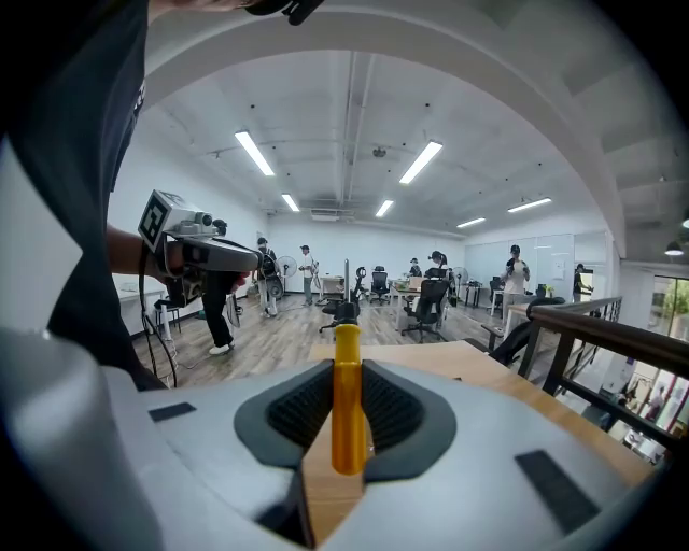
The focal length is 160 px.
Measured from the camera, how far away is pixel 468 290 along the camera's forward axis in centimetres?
497.1

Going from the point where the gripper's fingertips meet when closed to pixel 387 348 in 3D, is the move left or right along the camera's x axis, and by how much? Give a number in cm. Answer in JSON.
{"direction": "right", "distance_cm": 19.9}

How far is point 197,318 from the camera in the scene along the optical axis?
2660mm

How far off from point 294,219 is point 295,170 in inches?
90.30

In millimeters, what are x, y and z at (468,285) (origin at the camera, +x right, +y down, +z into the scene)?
(4255, 184, 4846)

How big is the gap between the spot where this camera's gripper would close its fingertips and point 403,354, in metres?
0.670

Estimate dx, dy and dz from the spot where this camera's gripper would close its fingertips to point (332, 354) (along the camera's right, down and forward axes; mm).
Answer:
(-52, 260, 541)

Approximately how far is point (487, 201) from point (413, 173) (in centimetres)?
394.5

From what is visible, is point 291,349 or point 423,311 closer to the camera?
point 291,349

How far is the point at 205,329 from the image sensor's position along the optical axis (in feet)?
7.249

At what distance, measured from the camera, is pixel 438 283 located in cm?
230.2

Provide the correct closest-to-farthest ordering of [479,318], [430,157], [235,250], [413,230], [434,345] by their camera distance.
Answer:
[235,250] < [434,345] < [430,157] < [479,318] < [413,230]

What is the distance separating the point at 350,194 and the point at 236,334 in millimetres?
4783

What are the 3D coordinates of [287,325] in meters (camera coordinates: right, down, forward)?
(-1.093, 0.850, 2.893)

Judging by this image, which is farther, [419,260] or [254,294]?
[419,260]

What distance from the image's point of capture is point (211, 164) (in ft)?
7.595

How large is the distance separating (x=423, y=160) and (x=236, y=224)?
4.495 m

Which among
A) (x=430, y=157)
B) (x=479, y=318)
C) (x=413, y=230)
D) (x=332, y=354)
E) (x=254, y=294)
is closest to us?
(x=332, y=354)

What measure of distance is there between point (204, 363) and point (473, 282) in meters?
7.028

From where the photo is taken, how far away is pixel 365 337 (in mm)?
2647

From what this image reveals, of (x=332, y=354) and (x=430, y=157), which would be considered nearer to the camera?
(x=332, y=354)

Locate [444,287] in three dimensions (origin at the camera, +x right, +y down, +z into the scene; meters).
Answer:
(1.549, 0.118, 2.338)

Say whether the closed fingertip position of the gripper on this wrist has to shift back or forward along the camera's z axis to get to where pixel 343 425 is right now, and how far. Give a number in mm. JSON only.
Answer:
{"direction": "back", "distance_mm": 20}

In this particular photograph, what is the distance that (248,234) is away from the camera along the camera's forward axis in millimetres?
4380

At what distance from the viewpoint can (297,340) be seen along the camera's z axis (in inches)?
92.59

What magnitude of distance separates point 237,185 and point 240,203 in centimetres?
54.1

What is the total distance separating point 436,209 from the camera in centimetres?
548.2
